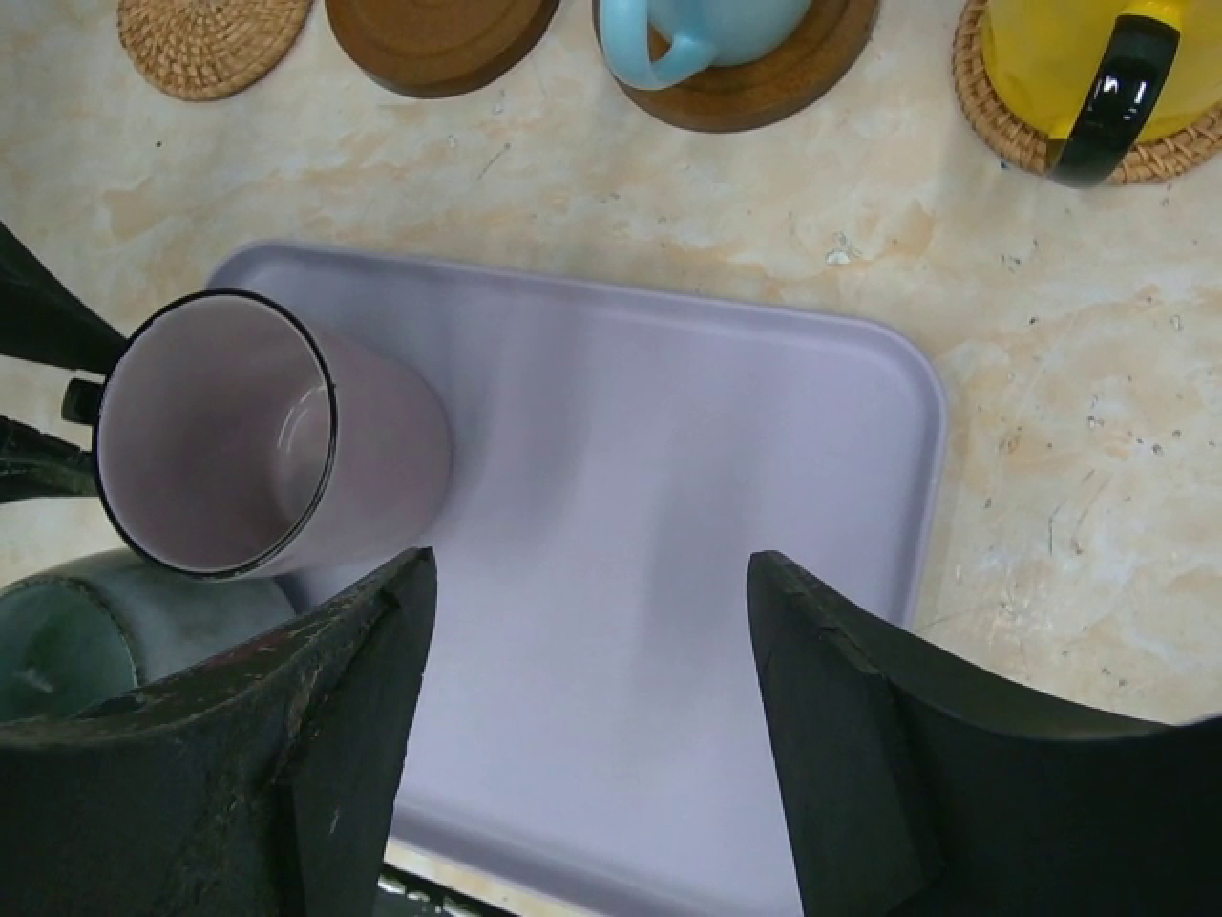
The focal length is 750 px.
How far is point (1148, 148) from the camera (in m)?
0.242
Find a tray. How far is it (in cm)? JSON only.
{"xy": [652, 438], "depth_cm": 27.8}
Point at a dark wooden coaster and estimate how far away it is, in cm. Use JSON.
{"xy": [430, 48], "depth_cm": 30.8}
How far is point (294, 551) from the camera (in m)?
0.221
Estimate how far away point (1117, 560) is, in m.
0.239
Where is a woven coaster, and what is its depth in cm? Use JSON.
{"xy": [201, 48], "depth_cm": 34.3}
